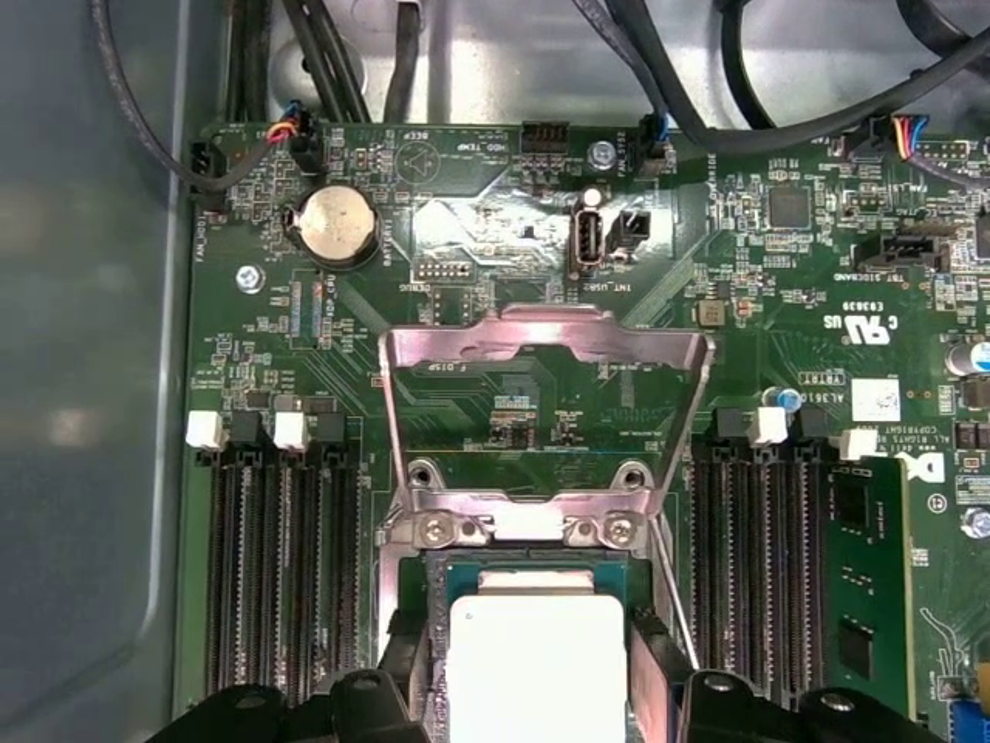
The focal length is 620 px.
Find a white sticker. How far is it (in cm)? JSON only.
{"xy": [874, 395], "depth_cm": 16.5}
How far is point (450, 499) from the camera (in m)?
0.16
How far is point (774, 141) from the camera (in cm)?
16.0
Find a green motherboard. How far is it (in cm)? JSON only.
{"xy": [829, 267], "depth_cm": 16.7}
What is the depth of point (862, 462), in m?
0.14
